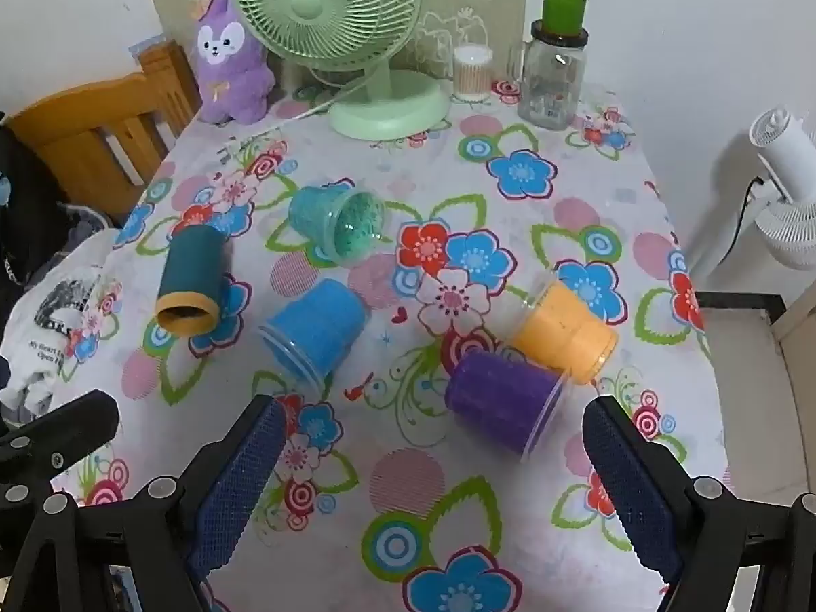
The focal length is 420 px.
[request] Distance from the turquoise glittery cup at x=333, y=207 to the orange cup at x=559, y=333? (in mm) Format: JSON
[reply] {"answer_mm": 222}
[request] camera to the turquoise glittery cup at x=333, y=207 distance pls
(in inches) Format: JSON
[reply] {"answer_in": 14.4}
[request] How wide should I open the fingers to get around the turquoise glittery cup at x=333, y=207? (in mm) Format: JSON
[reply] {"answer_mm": 65}
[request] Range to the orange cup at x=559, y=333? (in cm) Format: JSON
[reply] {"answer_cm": 30.2}
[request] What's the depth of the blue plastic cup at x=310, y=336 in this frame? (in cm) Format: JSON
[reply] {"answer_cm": 30.6}
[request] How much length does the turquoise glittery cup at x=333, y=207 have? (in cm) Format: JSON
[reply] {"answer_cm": 9.4}
